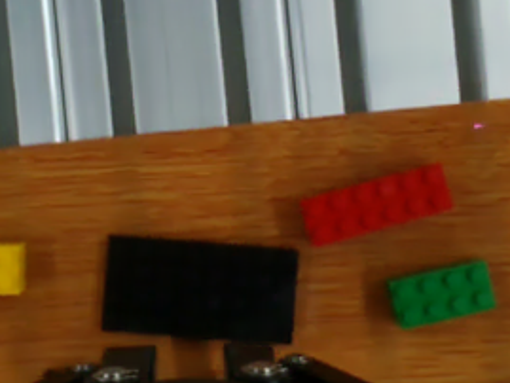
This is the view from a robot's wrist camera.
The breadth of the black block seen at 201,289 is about 3 cm.
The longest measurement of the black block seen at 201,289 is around 6 cm.
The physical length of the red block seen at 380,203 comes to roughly 5 cm.
